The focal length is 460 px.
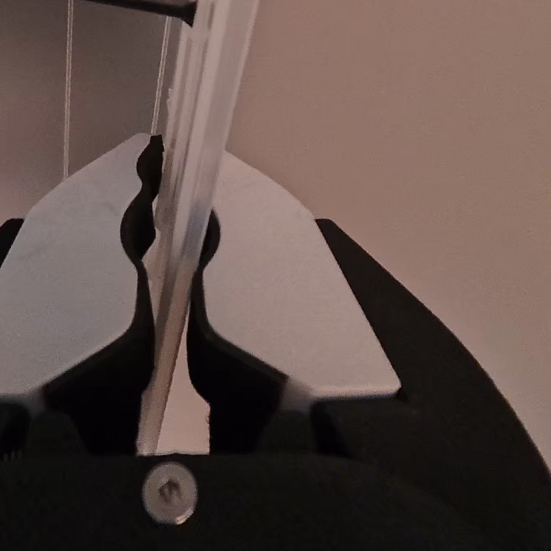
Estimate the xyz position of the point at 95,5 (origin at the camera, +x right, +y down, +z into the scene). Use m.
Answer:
(-0.061, -0.092, 0.134)

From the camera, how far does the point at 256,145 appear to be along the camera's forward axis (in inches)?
6.91

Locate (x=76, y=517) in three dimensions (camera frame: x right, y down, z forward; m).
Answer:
(-0.021, 0.024, 0.052)

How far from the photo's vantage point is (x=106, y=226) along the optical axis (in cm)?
8.9

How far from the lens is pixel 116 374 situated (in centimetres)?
7.2

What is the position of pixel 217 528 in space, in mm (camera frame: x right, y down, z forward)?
(-7, 25, 54)

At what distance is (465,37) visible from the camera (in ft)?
0.511

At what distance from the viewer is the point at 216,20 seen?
6.8 cm

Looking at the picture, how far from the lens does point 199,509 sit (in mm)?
55

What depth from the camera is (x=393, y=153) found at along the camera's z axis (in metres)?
0.183

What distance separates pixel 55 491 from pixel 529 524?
0.052 meters

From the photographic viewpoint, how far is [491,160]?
0.620 feet

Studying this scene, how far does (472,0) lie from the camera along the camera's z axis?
0.148 m
